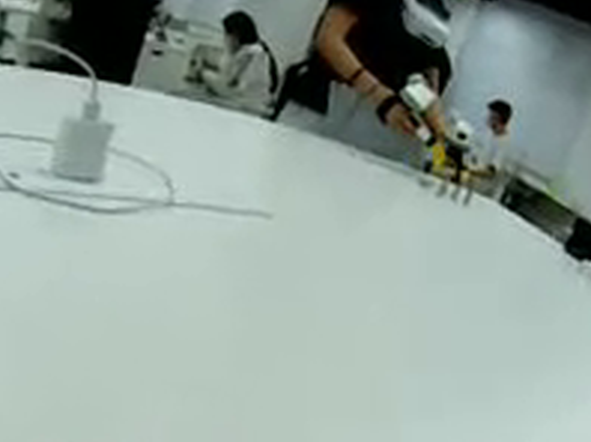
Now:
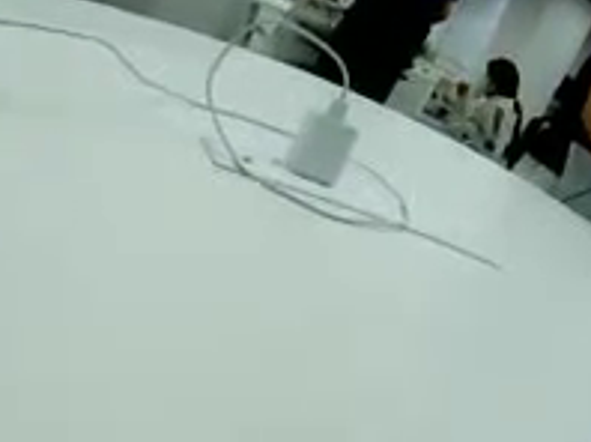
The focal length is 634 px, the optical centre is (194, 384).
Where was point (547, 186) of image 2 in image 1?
[315, 128]
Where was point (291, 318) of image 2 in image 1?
[81, 312]
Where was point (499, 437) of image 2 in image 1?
[295, 370]
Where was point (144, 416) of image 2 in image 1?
out of view
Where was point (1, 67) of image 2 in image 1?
out of view
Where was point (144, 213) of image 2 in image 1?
out of view
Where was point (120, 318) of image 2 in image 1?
out of view
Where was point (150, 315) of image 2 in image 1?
out of view
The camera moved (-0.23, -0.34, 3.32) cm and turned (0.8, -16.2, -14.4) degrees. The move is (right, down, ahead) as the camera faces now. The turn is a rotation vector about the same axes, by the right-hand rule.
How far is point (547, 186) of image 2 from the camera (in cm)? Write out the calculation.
Same point in image 1: (315, 128)
Lens distortion: too large to triangulate
Estimated depth ≈ 131.9 cm
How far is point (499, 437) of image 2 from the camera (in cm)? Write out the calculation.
Same point in image 1: (295, 370)
Lens distortion: too large to triangulate
Estimated depth ≈ 30.5 cm
